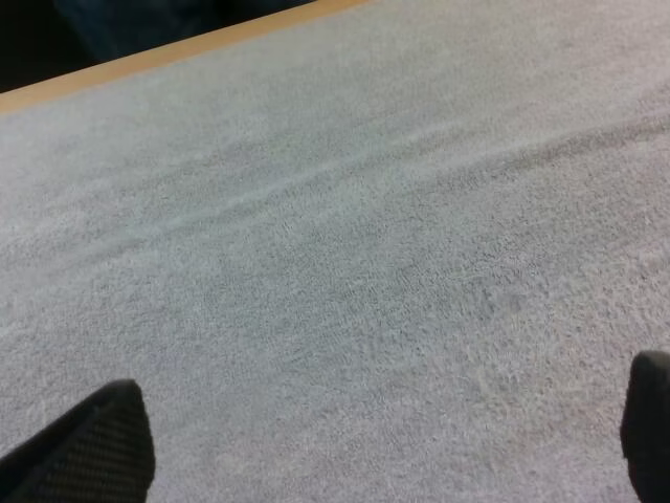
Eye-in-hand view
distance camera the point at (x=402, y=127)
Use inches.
20.0 inches
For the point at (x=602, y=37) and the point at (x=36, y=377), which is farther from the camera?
The point at (x=602, y=37)
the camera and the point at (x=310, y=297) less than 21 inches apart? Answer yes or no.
Yes
